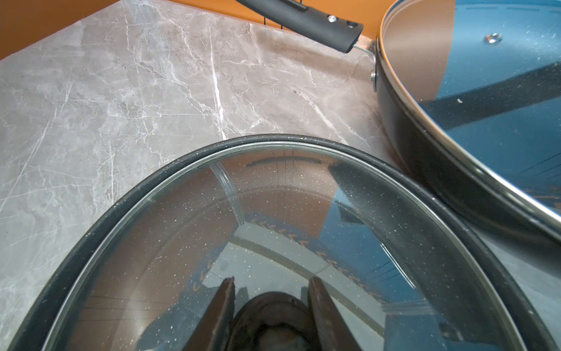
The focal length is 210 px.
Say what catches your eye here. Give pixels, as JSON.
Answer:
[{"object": "lid", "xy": [239, 232]}]

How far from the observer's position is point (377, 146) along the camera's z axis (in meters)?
0.230

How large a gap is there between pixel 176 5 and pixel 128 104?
11.08 inches

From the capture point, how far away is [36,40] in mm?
364

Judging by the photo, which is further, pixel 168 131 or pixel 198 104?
pixel 198 104

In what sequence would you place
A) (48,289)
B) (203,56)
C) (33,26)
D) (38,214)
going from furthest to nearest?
(33,26) → (203,56) → (38,214) → (48,289)

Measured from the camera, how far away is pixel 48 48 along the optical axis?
324 mm

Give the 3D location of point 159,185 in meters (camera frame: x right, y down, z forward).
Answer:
(-0.094, 0.007, 0.156)

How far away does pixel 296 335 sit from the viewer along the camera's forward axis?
0.081 meters

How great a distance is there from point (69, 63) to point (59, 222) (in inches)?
10.66

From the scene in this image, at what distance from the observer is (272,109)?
0.258m

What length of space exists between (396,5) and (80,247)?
0.324 m

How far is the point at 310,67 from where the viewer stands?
0.995 feet

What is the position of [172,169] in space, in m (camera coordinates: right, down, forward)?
(-0.087, -0.005, 0.161)

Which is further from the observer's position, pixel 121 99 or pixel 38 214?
pixel 121 99

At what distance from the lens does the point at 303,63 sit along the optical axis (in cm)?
30.8

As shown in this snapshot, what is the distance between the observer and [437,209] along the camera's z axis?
5.81 inches

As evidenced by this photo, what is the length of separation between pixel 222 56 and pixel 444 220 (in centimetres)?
33.2
